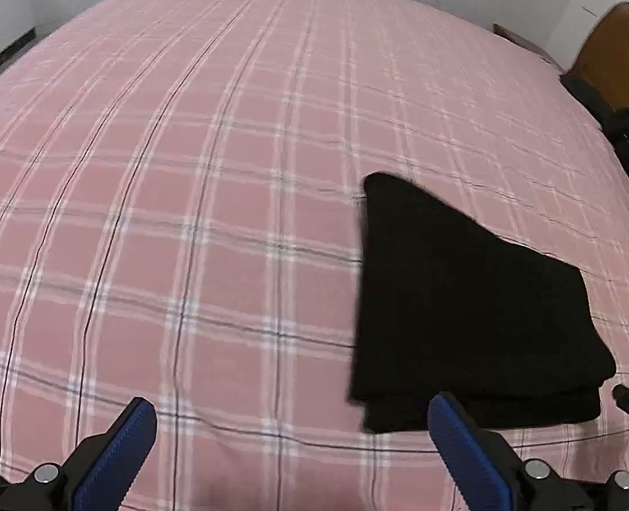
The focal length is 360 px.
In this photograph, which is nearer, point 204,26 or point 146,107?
point 146,107

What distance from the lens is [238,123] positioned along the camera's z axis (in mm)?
428

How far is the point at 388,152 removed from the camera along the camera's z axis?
457 mm

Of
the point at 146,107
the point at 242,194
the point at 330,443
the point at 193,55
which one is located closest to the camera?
the point at 330,443

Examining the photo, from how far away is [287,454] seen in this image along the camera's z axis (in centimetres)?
23.5

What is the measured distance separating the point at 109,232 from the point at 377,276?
263 millimetres

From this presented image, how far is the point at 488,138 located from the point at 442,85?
0.550 feet

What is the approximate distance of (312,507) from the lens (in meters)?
0.217

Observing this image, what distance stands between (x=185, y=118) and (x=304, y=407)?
372 millimetres

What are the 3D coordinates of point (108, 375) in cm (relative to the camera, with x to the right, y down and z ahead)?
(-16.1, 9.1, 23.5)

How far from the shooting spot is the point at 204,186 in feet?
1.172

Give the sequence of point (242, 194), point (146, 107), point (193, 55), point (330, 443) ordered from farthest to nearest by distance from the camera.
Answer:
point (193, 55)
point (146, 107)
point (242, 194)
point (330, 443)

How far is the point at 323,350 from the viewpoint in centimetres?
28.8

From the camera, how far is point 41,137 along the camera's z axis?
365 mm

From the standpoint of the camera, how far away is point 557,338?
34.6cm

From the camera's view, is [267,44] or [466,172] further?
[267,44]

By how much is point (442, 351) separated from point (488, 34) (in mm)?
1485

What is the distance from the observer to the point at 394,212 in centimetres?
39.1

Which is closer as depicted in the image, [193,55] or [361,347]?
[361,347]

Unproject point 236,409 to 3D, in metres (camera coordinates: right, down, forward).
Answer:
(-0.058, 0.114, 0.246)

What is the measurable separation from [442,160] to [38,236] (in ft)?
1.683

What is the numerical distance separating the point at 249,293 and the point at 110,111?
34.4 cm

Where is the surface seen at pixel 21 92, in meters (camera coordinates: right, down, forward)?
(-0.500, -0.311, 0.422)
